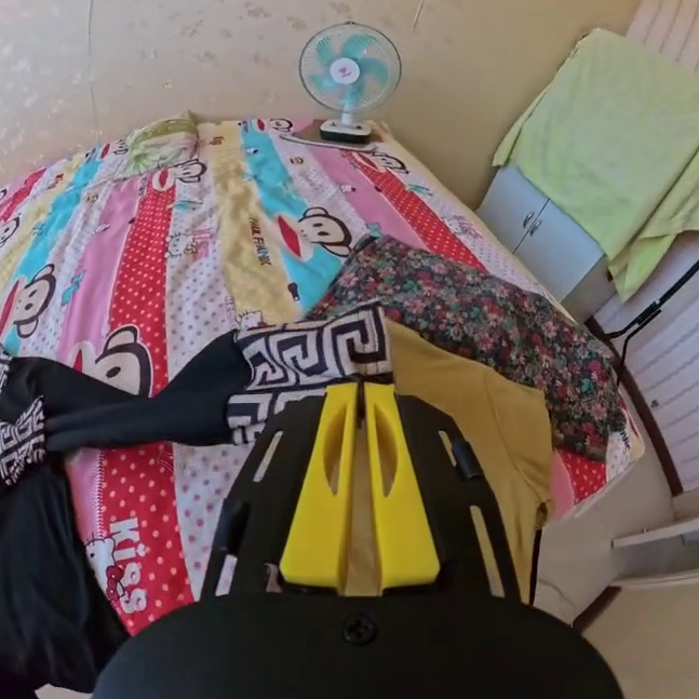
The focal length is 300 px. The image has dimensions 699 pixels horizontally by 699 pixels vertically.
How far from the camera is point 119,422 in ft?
1.175

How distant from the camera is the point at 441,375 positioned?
16.55 inches

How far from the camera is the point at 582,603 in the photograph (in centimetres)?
92.7

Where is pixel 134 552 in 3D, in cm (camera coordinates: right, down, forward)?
(-29.6, 25.9, 28.8)

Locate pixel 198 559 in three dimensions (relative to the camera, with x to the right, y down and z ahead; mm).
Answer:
(-205, 266, 309)

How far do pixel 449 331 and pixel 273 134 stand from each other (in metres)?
1.269

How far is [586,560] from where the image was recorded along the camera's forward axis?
108.2 cm

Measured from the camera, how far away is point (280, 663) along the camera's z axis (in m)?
0.032

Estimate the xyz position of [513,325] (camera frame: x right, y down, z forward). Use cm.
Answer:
(34.0, -5.8, 58.1)

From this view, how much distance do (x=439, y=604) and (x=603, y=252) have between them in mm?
1956

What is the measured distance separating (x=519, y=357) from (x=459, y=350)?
132 millimetres

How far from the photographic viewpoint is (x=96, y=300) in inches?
21.00

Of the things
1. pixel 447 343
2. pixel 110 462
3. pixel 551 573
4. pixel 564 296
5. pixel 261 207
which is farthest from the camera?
pixel 564 296

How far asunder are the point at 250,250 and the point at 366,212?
0.369 metres

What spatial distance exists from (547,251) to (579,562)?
186.3 centimetres

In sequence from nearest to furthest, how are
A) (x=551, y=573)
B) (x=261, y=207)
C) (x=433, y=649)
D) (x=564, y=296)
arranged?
(x=433, y=649) → (x=261, y=207) → (x=551, y=573) → (x=564, y=296)

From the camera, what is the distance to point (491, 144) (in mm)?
1713

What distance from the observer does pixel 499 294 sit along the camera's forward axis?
63.0 centimetres

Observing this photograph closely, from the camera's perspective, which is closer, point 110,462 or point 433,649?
point 433,649

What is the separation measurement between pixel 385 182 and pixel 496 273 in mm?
534

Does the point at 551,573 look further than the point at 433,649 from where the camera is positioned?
Yes

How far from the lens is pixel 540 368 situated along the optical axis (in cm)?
55.7

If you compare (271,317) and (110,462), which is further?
(271,317)
